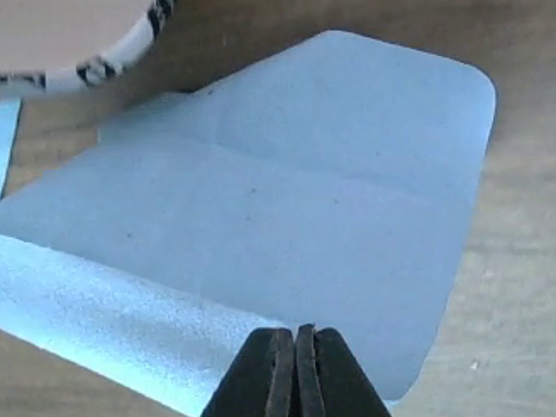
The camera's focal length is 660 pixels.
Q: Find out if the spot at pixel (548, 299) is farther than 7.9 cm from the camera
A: yes
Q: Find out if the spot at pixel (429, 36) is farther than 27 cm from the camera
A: no
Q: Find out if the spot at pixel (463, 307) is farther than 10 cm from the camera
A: yes
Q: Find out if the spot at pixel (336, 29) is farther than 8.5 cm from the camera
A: yes
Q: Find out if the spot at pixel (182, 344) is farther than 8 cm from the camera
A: yes
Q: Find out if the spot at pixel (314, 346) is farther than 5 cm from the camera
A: yes
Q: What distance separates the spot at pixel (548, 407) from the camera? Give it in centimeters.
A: 18.9
